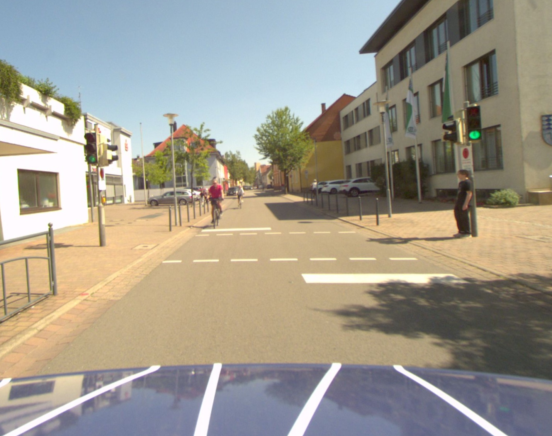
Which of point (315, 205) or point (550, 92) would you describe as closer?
point (550, 92)

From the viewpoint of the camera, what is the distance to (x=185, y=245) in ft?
32.3

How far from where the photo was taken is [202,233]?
12.5 meters

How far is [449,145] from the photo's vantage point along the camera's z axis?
30.7 feet

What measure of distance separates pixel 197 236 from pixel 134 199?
37.0 m

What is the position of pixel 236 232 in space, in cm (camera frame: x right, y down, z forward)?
(-151, 49, 1254)

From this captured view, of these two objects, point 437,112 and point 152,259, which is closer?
point 152,259

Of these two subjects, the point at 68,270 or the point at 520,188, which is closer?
the point at 68,270

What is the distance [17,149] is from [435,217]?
1417 centimetres

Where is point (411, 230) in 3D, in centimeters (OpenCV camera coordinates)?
(399, 33, 1177)

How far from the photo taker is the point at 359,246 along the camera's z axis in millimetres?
9679

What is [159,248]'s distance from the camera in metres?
9.16

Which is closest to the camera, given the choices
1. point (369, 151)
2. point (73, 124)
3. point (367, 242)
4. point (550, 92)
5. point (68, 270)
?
point (68, 270)

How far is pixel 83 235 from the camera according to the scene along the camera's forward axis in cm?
1193

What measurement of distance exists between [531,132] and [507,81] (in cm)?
229

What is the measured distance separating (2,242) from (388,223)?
13007mm

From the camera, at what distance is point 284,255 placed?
8.09 metres

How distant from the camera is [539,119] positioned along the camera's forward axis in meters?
15.4

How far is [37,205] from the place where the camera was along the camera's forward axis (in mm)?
11792

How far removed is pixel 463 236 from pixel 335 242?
115 inches

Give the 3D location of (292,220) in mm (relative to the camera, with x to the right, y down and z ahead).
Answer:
(593, 81, 16423)

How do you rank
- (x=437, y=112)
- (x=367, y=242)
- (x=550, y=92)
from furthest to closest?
1. (x=437, y=112)
2. (x=550, y=92)
3. (x=367, y=242)

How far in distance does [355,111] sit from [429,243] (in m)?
37.1
